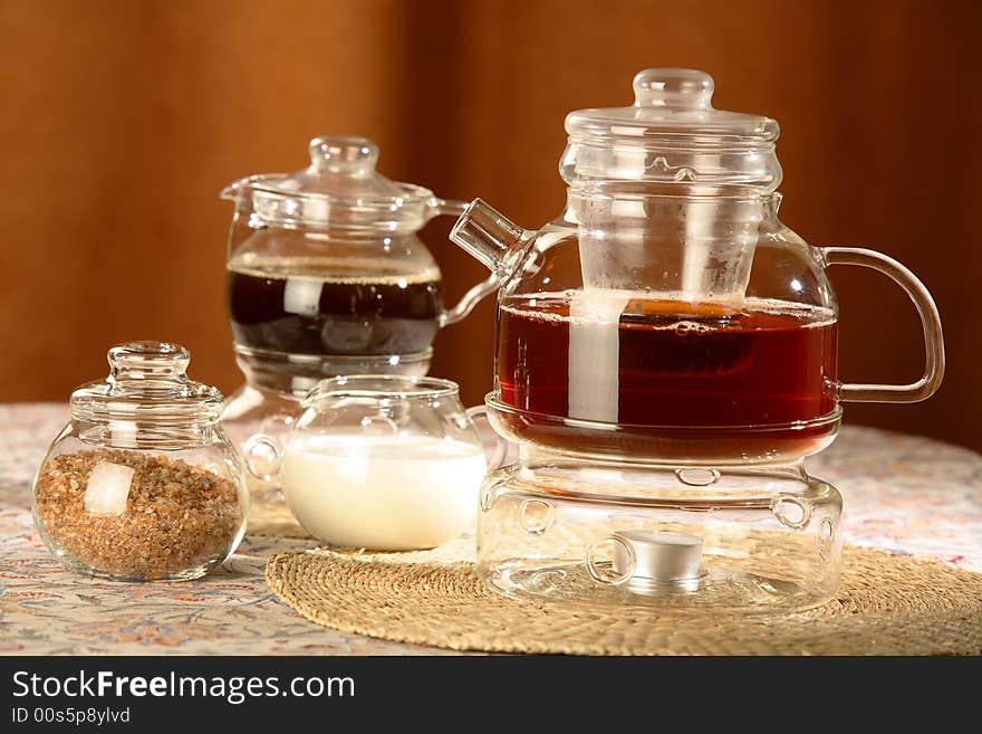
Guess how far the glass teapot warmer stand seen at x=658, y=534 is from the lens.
102.1 cm
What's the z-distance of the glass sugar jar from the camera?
101.9 cm
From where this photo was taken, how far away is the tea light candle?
101.0 cm
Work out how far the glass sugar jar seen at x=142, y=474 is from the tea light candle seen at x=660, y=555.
23.1 cm
